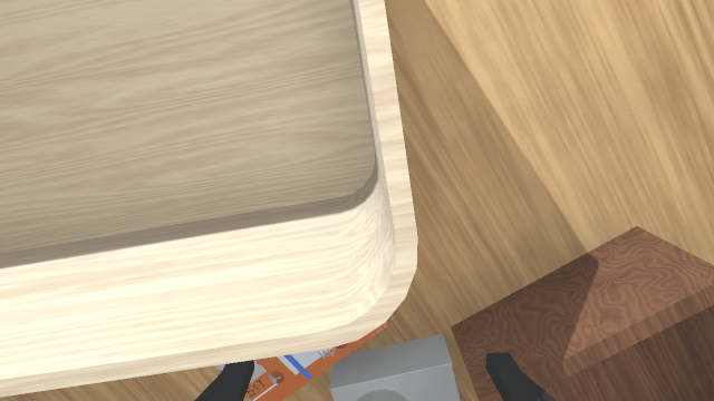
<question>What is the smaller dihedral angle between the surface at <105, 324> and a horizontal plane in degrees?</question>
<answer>90 degrees</answer>
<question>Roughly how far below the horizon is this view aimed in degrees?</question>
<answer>74 degrees</answer>
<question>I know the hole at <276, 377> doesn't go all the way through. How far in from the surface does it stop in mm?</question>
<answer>4 millimetres</answer>
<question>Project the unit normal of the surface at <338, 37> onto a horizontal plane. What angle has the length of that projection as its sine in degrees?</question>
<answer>0 degrees</answer>
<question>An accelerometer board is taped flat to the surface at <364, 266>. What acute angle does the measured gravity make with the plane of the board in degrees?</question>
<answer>0 degrees</answer>
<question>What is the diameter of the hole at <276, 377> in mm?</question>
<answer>8 millimetres</answer>
